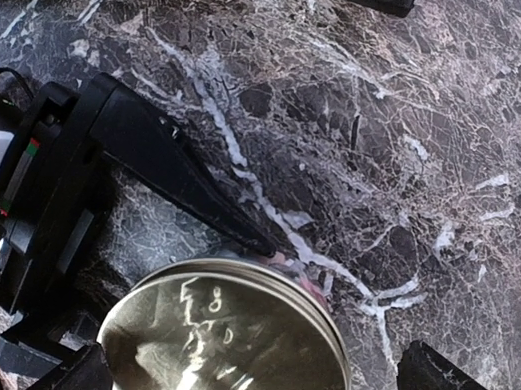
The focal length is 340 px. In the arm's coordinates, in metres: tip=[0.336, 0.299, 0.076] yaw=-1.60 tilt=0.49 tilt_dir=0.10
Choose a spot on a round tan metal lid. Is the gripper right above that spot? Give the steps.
Round tan metal lid: pixel (208, 351)
Spot straight below the gripper: (254, 366)
Offset right in the picture ≈ -0.012 m
Offset up in the picture ≈ 0.007 m
Picture right, in the arm's axes = (cos(yaw), sin(yaw)) = (cos(-1.60), sin(-1.60)) = (-0.029, -1.000)
Picture up, in the arm's axes = (-sin(yaw), cos(yaw)) = (1.000, -0.029)
Move = offset right × picture right + offset up × picture up = -0.012 × (-0.029, -1.000) + 0.007 × (1.000, -0.029) = (0.007, 0.012) m
Goal = tip + move = (0.336, 0.299) + (0.007, 0.012) = (0.343, 0.311) m
Length of the move = √(0.007² + 0.012²) = 0.014 m
Lined up (within 0.02 m)? 0.014 < 0.02, so yes
